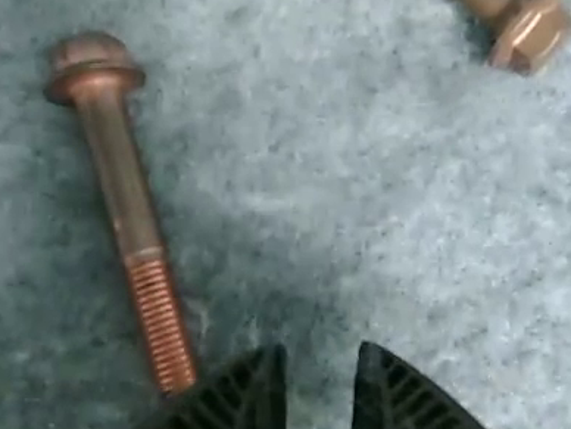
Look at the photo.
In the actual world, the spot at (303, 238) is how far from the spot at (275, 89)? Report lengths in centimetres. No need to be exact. 3 cm
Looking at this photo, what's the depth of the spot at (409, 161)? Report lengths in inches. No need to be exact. 6 in
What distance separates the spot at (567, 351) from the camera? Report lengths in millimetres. 134 mm
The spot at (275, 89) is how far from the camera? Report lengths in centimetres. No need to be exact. 15 cm
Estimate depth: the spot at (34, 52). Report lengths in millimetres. 151 mm
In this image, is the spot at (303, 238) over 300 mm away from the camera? no
